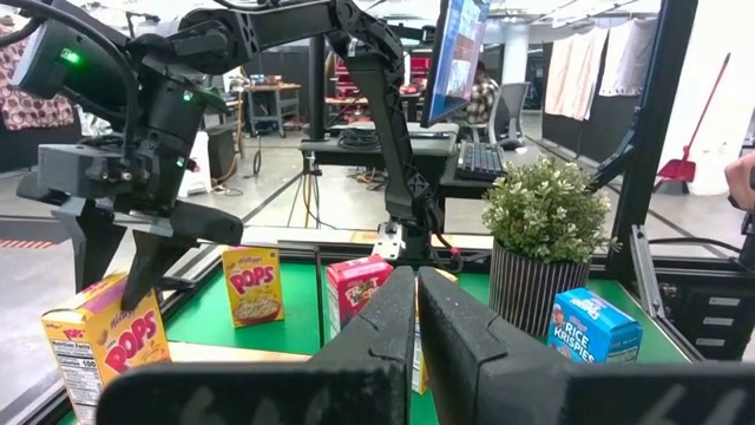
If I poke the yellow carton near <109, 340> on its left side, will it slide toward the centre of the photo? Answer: yes
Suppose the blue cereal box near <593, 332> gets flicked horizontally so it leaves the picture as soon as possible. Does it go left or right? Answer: right
